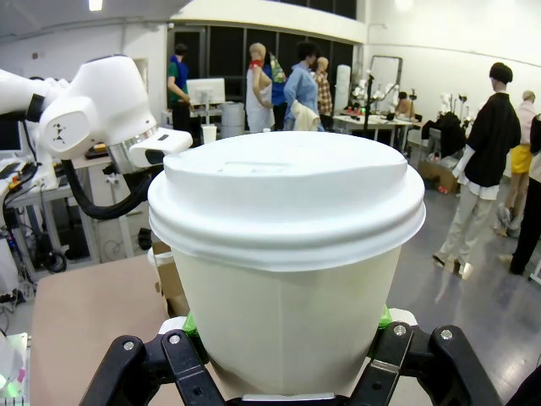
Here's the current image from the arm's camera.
The surface at column 434, row 106 has a depth from the camera of 5.6 metres.
The surface at column 279, row 13 is at a depth of 5.9 metres.
The surface at column 52, row 65 sits 4.2 metres from the camera.
